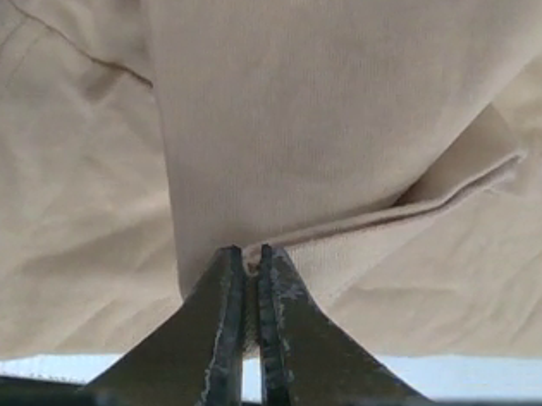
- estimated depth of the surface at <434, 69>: 191 millimetres
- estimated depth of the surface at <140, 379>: 82 millimetres
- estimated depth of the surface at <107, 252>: 221 millimetres
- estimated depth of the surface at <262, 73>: 175 millimetres
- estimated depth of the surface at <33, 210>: 202 millimetres
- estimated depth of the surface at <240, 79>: 173 millimetres
